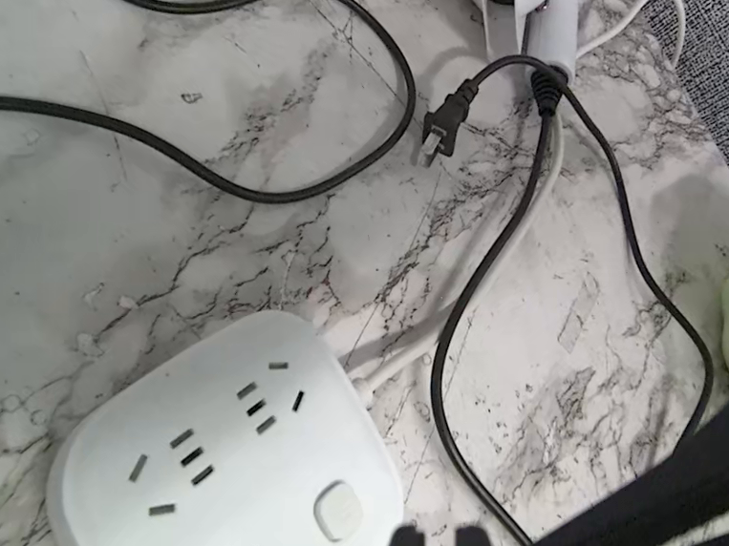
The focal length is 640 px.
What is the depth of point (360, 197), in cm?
30.9
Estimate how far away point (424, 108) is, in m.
0.358
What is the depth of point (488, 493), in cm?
27.9
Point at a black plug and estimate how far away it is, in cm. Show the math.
Pixel: (445, 121)
Edges: (426, 164), (458, 86)
Span in pixels = √((458 - 426)² + (164 - 86)²) = 84 px
Real span ≈ 4.3 cm
Depth = focal length × real span / span in pixels = 640 × 4.3 / 84 = 32.8 cm
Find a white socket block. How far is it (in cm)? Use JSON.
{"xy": [223, 487], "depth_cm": 19.8}
